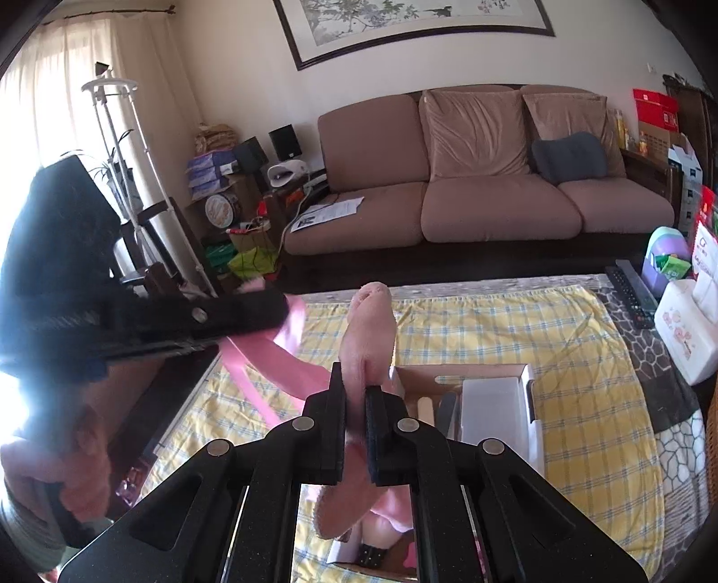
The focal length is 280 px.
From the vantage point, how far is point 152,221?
1.31 m

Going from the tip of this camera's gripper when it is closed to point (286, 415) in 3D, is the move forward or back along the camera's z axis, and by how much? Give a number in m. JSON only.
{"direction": "forward", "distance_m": 0.258}

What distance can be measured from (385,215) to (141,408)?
1.13m

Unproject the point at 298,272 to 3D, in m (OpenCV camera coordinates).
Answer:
(-0.251, -0.119, 1.257)

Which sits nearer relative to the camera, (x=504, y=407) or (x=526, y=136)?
(x=504, y=407)

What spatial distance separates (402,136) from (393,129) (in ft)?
0.20

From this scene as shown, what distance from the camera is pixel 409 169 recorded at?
134.3 centimetres

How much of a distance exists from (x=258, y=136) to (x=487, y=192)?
1.55 metres

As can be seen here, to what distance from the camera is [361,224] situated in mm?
1042

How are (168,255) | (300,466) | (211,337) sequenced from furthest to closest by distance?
(168,255) > (211,337) > (300,466)

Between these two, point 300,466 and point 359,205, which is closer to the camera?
point 300,466

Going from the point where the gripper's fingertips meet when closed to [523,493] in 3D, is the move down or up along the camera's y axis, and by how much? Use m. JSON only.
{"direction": "down", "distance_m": 0.017}

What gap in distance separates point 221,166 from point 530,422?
6.465 ft

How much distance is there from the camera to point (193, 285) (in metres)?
1.36

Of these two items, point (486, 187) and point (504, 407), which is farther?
point (486, 187)

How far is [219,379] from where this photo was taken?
19.44 inches

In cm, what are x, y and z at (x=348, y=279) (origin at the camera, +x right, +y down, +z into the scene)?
(-2.0, -8.1, 118.3)

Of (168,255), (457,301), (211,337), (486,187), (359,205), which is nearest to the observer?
(211,337)

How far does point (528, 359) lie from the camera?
0.34 metres

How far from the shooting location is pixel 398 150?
132.3cm

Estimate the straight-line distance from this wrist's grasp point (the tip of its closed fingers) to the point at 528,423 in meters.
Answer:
0.23

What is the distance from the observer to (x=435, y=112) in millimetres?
1103

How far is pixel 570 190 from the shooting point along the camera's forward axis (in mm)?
813

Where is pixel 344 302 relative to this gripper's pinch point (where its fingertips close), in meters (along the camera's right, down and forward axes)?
(-0.018, -0.026, 0.466)

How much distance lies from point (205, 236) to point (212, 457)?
200.9cm

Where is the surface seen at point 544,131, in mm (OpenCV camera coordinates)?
(963, -838, 944)

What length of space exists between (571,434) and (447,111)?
4.590ft
